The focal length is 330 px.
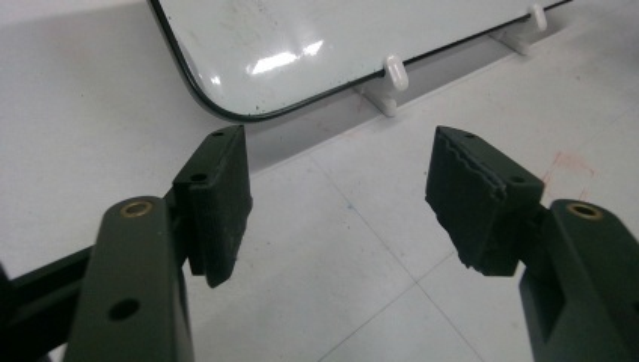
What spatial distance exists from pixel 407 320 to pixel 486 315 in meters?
0.039

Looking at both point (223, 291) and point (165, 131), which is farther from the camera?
point (165, 131)

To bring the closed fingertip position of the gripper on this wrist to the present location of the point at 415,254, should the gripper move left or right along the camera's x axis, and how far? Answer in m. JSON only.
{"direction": "right", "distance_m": 0.044}

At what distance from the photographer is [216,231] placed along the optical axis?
0.081 meters

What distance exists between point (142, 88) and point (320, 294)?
0.572 feet

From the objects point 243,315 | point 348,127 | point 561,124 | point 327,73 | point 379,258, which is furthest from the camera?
point 561,124

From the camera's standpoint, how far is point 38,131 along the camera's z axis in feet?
0.599

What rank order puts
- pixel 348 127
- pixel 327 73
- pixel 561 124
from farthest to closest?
1. pixel 561 124
2. pixel 348 127
3. pixel 327 73

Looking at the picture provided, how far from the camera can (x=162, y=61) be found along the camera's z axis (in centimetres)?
23.2

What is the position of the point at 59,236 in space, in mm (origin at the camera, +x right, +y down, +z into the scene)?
(-120, 25, 150)

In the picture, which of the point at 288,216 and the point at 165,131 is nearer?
the point at 288,216

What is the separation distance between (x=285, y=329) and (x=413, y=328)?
5.7cm

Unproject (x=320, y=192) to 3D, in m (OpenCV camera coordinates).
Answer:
(0.000, 0.006, 0.182)

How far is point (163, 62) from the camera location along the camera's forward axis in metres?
0.231

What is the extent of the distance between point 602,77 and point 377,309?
0.314 metres

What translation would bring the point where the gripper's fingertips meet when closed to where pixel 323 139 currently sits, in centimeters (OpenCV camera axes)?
(-0.2, -2.2, 9.9)

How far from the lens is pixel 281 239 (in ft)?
0.535

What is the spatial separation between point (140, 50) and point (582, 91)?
358 millimetres

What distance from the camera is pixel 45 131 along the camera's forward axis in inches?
7.22

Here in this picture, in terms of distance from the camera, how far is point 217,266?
0.273ft

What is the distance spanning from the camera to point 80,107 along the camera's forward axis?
0.646 ft

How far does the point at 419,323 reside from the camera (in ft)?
0.482

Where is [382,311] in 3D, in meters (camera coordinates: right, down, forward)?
(0.028, 0.059, 0.148)

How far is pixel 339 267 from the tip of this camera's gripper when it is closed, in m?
0.068

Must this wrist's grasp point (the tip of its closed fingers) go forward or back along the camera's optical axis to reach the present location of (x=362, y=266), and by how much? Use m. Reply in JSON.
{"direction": "forward", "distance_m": 0.052}

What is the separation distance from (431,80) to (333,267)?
0.179 meters

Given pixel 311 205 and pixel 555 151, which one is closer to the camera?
pixel 311 205
